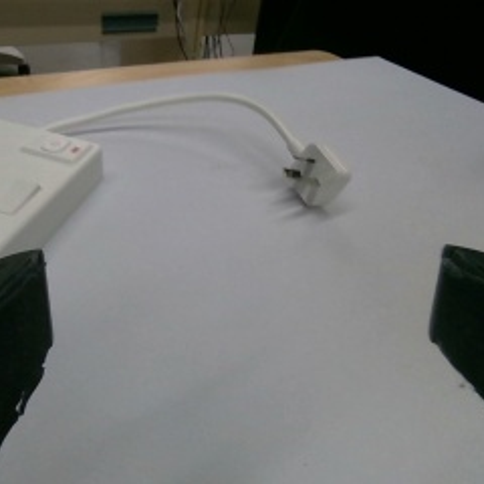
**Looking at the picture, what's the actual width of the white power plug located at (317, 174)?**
Maybe 3cm.

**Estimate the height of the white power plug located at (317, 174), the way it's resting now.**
It's 4cm tall.

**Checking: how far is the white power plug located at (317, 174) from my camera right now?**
The depth is 30cm.

